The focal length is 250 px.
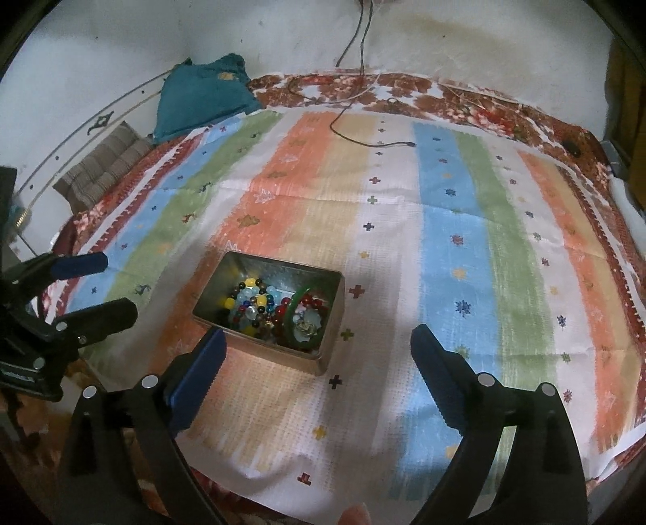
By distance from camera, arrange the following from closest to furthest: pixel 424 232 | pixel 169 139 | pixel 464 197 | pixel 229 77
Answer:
pixel 424 232 → pixel 464 197 → pixel 169 139 → pixel 229 77

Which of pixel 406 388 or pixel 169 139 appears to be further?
pixel 169 139

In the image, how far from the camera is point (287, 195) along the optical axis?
1.385ft

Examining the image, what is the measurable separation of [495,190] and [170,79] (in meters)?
1.30

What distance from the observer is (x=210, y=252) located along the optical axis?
0.35m

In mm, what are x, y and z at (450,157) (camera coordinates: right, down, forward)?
(291, -242, 472)

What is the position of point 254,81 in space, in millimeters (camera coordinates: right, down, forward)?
(-300, -814, 856)

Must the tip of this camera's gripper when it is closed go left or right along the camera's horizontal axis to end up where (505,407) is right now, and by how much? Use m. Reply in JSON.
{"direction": "right", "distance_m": 0.057}

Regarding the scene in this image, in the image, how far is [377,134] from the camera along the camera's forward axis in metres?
0.54

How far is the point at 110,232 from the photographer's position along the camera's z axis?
41.7 cm

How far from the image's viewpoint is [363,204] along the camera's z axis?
0.39 m

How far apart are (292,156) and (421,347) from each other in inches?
19.44

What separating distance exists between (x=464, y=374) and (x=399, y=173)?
1.418 ft

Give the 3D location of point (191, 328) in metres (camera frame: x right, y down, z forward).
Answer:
(-0.166, 0.081, 0.278)

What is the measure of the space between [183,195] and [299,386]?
44.7cm

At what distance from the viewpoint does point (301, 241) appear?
0.36m

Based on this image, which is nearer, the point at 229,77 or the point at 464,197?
the point at 464,197

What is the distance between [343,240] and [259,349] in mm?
198

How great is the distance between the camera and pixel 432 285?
0.971ft

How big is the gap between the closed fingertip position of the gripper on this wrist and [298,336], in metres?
0.15

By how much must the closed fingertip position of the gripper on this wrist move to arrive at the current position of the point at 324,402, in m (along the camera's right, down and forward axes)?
(0.002, 0.101, 0.093)

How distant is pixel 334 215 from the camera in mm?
386

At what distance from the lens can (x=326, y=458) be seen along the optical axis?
18.0 cm

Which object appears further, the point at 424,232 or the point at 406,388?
the point at 424,232

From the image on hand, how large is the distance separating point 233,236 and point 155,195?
0.31 meters

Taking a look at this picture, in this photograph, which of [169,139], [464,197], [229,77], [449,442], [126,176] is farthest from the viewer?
[229,77]

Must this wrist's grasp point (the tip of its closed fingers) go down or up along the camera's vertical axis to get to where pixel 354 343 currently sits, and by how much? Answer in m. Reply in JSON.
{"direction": "down", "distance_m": 0.049}
